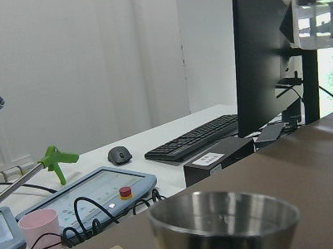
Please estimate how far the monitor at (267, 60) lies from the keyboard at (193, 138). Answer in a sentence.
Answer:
distance from the monitor at (267, 60) to the keyboard at (193, 138) is roughly 0.42 m
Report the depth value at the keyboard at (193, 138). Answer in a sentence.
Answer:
The keyboard at (193, 138) is at a depth of 1.28 m.
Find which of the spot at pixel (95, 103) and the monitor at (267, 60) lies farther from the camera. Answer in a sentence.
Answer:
Comparing the monitor at (267, 60) and the spot at pixel (95, 103), the more distant object is the spot at pixel (95, 103).
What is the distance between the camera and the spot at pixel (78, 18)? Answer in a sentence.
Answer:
The spot at pixel (78, 18) is at a depth of 2.65 m.
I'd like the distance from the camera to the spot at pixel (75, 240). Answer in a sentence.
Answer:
The spot at pixel (75, 240) sits 0.74 m from the camera.
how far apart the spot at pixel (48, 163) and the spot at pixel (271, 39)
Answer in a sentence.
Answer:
From the spot at pixel (48, 163) to the spot at pixel (271, 39) it is 0.68 m.
